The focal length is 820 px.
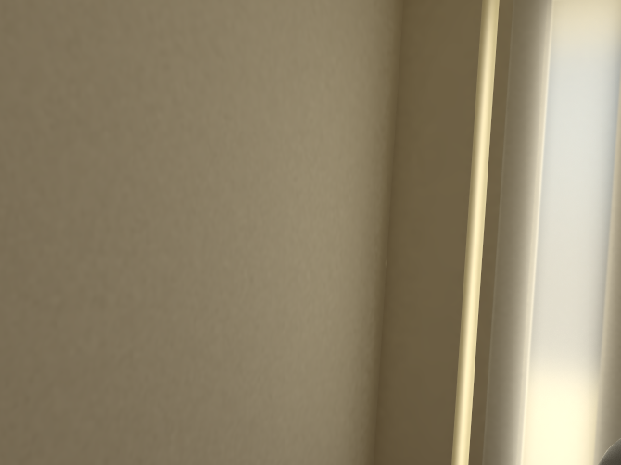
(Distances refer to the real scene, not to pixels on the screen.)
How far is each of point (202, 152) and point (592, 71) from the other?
155 centimetres

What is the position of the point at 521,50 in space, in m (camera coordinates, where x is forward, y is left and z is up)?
(3.23, -0.82, 0.71)

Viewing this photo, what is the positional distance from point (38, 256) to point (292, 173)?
1.12m

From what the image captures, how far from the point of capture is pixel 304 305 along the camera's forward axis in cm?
297

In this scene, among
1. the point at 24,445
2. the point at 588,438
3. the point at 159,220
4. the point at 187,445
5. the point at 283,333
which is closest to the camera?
the point at 24,445

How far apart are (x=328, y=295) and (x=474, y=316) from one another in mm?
714

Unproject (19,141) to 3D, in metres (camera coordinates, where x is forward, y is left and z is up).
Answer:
(1.87, 0.67, 0.21)

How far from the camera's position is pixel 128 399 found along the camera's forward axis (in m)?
2.22

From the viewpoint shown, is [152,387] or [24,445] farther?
[152,387]

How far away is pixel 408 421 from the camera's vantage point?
3.44 m

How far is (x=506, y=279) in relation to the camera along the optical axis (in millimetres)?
3228

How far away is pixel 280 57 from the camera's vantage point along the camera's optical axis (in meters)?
2.76

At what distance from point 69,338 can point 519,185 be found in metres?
1.89

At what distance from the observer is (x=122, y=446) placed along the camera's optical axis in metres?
2.21

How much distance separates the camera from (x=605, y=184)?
3.05 meters

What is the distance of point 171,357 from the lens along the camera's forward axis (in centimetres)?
237

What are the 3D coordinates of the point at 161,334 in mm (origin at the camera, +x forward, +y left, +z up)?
(2325, 424, -292)

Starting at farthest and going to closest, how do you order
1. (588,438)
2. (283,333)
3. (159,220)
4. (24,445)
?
(588,438) → (283,333) → (159,220) → (24,445)

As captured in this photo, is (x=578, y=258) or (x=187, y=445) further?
(x=578, y=258)

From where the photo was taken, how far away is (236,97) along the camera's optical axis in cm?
257

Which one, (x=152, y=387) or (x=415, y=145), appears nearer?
(x=152, y=387)

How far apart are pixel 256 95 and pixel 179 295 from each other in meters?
0.71

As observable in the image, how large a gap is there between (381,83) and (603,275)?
115 centimetres
